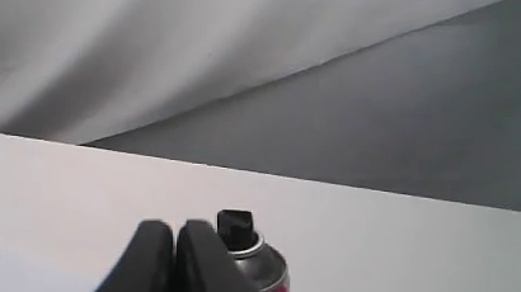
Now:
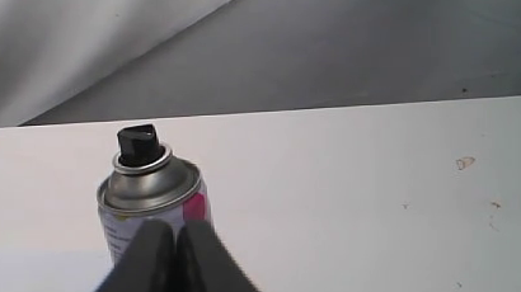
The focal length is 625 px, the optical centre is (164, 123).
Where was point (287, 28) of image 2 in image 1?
[376, 100]
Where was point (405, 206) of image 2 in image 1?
out of view
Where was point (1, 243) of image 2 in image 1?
[72, 266]
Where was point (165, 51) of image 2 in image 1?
[250, 98]
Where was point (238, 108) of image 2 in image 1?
[310, 167]
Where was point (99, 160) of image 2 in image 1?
[173, 204]
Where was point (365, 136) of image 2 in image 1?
[442, 235]
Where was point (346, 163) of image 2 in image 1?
[419, 260]
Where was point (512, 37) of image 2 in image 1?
out of view
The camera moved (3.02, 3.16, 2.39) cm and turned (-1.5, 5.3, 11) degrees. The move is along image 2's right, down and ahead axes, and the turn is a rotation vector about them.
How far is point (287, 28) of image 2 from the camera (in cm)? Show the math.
Match in image 1: (376, 100)
Lens distortion: small
Without the rotation = (376, 100) rotated by (1.5, -5.3, -11) degrees = (304, 51)
Disparity in y = 51 − 28 = 23 px
Pixels from centre = 51 − 123 = -72 px
Depth = (focal length × move down − pixels from centre × move ahead) ÷ disparity = (625 × 3.16 − (-72) × 2.39) ÷ 23 = (1975 − (-172.08)) ÷ 23 = 2147.08 ÷ 23 = 93.4 cm
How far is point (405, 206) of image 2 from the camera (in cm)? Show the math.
Match in image 1: out of view, so can't triangulate
Estimated depth ≈ 50.0 cm
